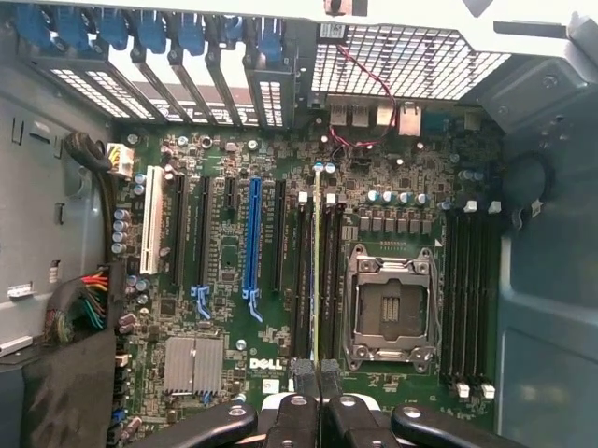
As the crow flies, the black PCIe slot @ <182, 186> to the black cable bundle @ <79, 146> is 3 in.
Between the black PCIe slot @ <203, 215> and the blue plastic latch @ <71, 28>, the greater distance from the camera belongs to the black PCIe slot.
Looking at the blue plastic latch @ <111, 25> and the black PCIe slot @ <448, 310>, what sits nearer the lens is the blue plastic latch.
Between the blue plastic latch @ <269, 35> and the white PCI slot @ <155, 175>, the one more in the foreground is the blue plastic latch.
